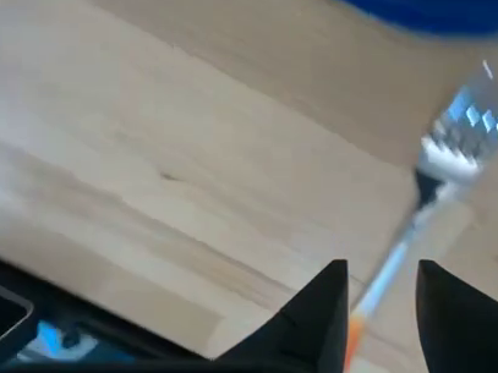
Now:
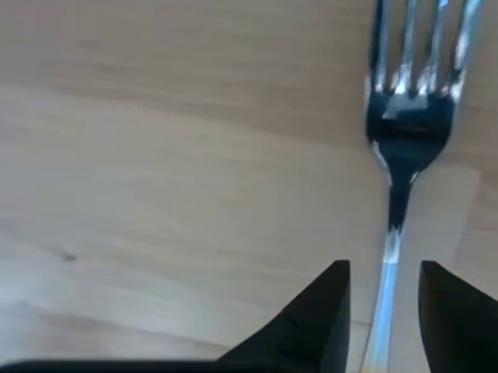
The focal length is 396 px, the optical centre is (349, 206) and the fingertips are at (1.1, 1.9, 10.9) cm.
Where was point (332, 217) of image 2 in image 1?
[368, 209]
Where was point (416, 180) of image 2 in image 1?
[434, 204]
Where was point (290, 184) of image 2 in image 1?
[350, 180]
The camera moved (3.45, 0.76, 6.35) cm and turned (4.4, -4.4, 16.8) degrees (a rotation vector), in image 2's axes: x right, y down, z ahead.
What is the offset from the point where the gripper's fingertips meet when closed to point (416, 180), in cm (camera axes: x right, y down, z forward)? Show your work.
Same point in image 1: (434, 204)
Lens distortion: small
Without the rotation = (434, 204) rotated by (-4.4, 4.4, -16.8) degrees = (466, 205)
Shift in x = 466 - 416 = 50 px
Pixels from centre = 466 - 349 = 117 px
Depth = (focal length * move right - pixels from centre * move ahead) / shift = (396 * 3.45 - 117 * 6.35) / 50 = (1366.2 - 742.95) / 50 = 623.25 / 50 = 12.5 cm
Right of the camera = (x - centre x) * depth / focal length = (416 - 349) * 12.5 / 396 = 2.1 cm
Down from the camera = (y - centre y) * depth / focal length = (180 - 206) * 12.5 / 396 = -0.8 cm
Offset = (right, down, depth) - fingertips = (2.1, -0.8, 12.5) - (1.1, 1.9, 10.9) = (1.0, -2.7, 1.6) cm
Is that point where the fingertips would close? no
